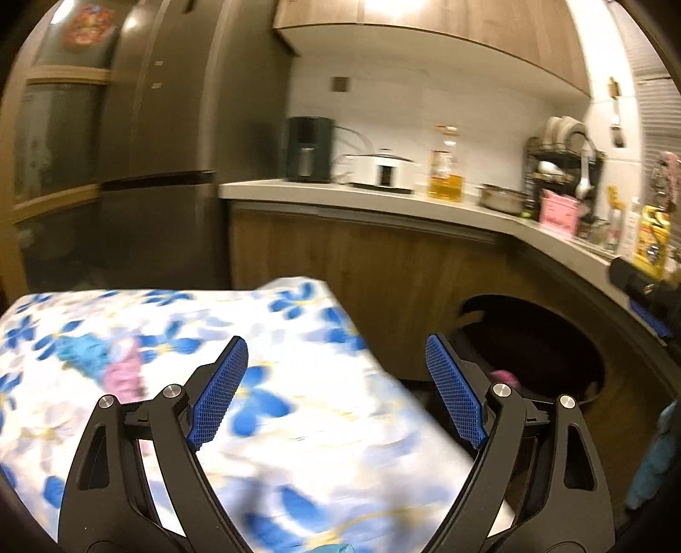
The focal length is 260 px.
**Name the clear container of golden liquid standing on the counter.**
A bottle, possibly of cooking oil

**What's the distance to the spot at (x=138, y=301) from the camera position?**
34.0 centimeters

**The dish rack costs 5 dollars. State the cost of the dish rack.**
5 dollars

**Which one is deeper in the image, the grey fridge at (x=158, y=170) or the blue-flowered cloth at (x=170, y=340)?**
the grey fridge

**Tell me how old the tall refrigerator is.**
The photo can't show how old the refrigerator is.

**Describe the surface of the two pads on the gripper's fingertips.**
The gripper's pads are blue with a fine grid-like texture.

